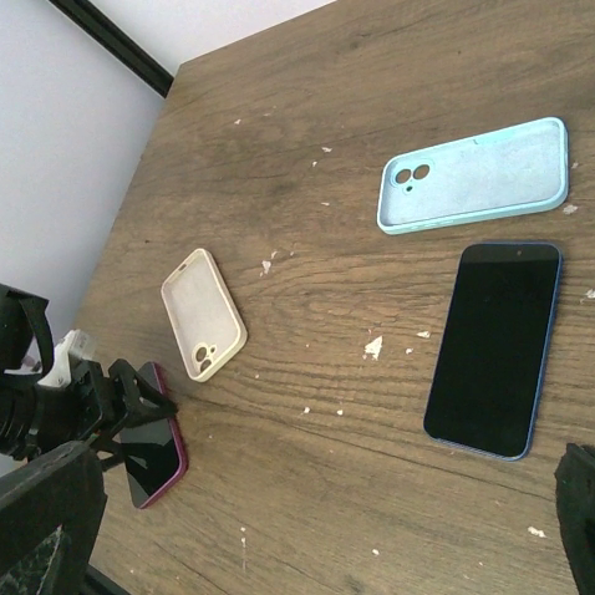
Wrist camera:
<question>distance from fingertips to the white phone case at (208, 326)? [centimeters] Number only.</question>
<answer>43.3</answer>
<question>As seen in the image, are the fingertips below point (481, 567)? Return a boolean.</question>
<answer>False</answer>
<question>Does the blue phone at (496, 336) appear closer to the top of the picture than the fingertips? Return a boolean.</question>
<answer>True</answer>
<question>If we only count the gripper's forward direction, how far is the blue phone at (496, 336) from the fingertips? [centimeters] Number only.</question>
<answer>21.7</answer>
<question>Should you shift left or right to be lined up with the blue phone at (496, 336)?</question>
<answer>right</answer>
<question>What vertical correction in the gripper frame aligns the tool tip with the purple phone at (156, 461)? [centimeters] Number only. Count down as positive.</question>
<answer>27.1</answer>
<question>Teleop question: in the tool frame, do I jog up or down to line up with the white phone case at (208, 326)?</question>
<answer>down</answer>
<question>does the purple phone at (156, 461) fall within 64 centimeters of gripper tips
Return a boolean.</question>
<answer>True</answer>
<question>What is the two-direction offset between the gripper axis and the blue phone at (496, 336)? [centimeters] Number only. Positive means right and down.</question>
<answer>[11.4, 9.1]</answer>
